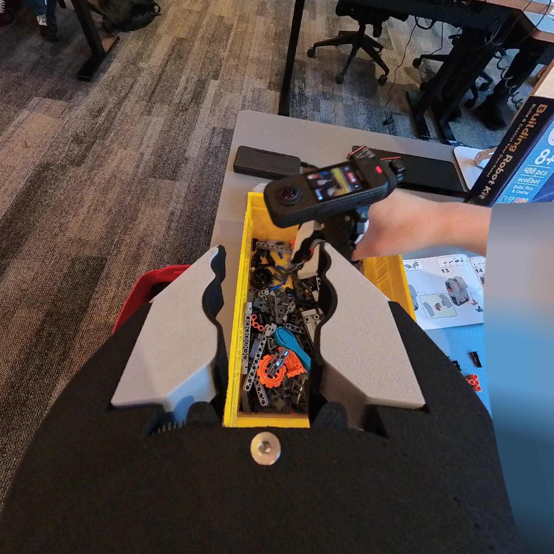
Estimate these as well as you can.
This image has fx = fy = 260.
**Question:** Does the orange gear at 270,369 or the instruction booklet at 444,291 sit farther from the camera?
**Answer:** The instruction booklet is further.

**Question:** depth from camera for the blue mat at 454,344
Measure in mm.
**Answer:** 419 mm or so.

**Question:** How far does the yellow bin at 241,261 lie from the point of view of this shot? Measure in mm.
**Answer:** It's about 311 mm away.

**Question:** The blue mat at 454,344 is how far from the orange gear at 270,369? Measure in mm.
**Answer:** roughly 306 mm

**Question:** If I'm looking through this camera, how far away is the red container at 152,281? Measure in mm.
**Answer:** 911 mm or so.

